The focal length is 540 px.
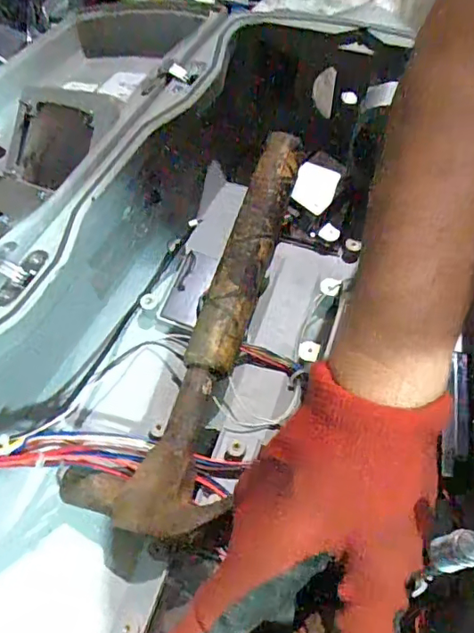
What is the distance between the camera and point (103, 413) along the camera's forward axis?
383 millimetres

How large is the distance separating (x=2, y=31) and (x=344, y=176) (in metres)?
0.85

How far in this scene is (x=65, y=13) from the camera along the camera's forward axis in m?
0.98

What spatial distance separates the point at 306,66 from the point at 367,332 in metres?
0.27

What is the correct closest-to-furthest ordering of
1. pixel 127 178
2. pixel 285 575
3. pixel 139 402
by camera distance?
pixel 285 575 < pixel 127 178 < pixel 139 402

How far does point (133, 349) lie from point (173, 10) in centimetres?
70.0

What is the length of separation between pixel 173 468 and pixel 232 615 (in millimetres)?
118

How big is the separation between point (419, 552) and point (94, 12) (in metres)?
1.03

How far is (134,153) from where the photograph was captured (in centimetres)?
35.1

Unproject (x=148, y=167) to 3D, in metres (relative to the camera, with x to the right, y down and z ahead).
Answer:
(-0.060, -0.102, 0.368)

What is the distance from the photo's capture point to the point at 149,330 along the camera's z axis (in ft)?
1.34

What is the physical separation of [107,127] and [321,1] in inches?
15.38

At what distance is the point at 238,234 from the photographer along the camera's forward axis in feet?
1.26

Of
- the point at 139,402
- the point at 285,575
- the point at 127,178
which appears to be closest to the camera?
the point at 285,575

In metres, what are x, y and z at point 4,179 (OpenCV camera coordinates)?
(-0.171, -0.101, 0.400)

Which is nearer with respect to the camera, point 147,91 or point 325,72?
point 147,91

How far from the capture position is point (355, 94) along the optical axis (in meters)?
0.42

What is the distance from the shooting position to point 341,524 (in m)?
0.22

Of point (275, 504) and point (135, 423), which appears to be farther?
point (135, 423)

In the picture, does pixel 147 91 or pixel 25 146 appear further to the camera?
pixel 25 146

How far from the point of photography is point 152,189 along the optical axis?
38.2 centimetres

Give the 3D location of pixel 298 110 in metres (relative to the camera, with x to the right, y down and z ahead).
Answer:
(0.051, -0.170, 0.447)

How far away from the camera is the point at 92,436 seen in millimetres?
335
